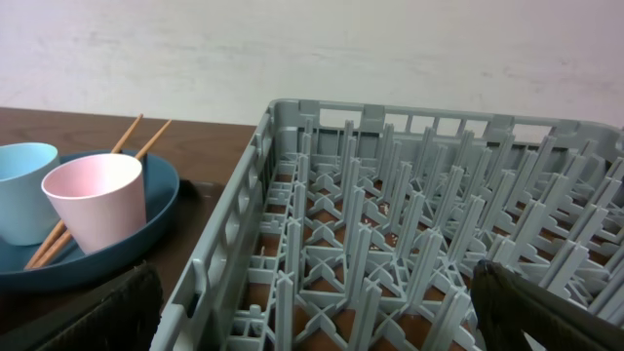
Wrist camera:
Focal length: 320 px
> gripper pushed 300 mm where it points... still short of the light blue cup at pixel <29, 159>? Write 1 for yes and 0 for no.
0
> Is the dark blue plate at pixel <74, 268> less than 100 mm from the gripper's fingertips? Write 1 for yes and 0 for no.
0
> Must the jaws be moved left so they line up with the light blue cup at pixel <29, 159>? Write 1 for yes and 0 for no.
1
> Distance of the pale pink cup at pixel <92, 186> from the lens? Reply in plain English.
The camera sees the pale pink cup at pixel <92, 186> at a depth of 302 mm.
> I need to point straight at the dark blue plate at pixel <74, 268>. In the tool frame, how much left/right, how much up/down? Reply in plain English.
The alignment correction needed for the dark blue plate at pixel <74, 268> in the gripper's frame is 187 mm left and 100 mm down.
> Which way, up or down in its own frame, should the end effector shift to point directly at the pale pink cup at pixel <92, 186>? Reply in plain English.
In the end effector's frame, the vertical direction toward the pale pink cup at pixel <92, 186> is down.
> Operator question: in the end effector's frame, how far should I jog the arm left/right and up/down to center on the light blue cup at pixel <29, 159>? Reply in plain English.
To line the gripper up with the light blue cup at pixel <29, 159> in its own frame, it should move 281 mm left and 46 mm down.
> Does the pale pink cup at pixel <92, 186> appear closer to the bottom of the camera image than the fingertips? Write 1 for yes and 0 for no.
0.
